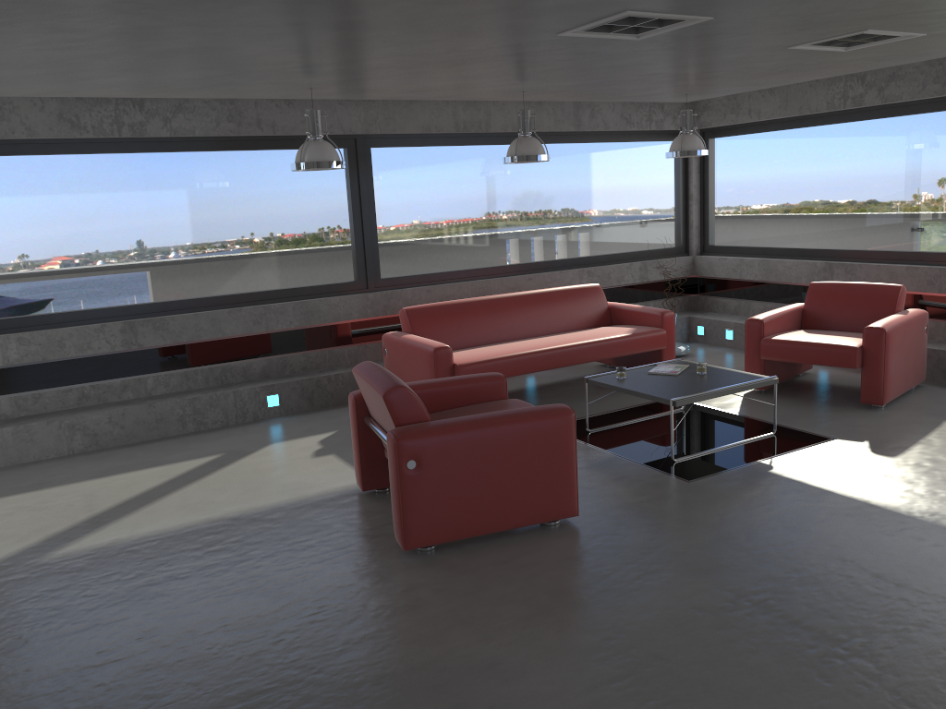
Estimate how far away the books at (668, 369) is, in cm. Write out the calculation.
Edge pixels: (648, 372), (689, 364)
Actual span ≈ 32.6 cm
Span in the image = √((689 - 648)² + (372 - 364)²) = 42 px
Focal length ≈ 820 px
Depth = focal length × actual span / span in the image = 820 × 32.6 / 42 = 636.5 cm
